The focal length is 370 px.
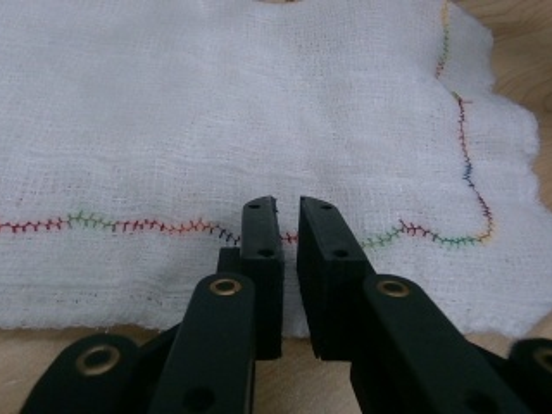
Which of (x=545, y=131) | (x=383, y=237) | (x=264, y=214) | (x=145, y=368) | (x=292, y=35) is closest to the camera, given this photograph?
(x=145, y=368)

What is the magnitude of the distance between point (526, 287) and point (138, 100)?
13.6 centimetres

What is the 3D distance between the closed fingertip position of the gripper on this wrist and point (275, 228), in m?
0.030

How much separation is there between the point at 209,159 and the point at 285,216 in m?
0.034

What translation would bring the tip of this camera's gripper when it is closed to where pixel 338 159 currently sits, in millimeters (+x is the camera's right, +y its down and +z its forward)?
(18, -22, 11)

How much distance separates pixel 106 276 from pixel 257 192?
0.049m

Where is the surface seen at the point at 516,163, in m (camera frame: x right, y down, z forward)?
(0.091, -0.017, 0.149)

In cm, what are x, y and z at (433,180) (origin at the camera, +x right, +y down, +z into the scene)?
(5.2, -0.9, 12.8)

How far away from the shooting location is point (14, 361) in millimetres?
83

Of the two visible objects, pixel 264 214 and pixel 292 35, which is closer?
pixel 264 214

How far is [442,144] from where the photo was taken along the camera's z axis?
0.139 meters

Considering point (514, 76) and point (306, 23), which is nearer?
point (306, 23)

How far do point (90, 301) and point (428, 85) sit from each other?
0.463 feet

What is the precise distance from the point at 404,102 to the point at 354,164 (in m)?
0.038

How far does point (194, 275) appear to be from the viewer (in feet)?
0.303

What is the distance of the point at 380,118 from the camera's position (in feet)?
0.447

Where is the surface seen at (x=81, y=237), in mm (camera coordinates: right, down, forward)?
(-52, 8, 96)

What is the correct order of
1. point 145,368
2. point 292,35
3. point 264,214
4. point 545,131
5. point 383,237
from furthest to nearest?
1. point 545,131
2. point 292,35
3. point 383,237
4. point 264,214
5. point 145,368

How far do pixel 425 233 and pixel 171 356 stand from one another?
0.287 feet

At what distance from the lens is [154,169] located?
11.1 centimetres

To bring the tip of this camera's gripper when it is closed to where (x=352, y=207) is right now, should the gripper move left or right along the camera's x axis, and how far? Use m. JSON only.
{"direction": "right", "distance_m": 0.021}

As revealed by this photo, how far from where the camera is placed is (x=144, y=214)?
0.103 metres

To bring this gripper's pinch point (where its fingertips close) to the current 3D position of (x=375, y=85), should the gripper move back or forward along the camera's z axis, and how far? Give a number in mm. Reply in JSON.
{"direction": "forward", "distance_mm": 30}

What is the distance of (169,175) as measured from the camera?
111 millimetres

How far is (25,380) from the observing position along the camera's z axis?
0.082 m

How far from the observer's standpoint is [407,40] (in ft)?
0.510
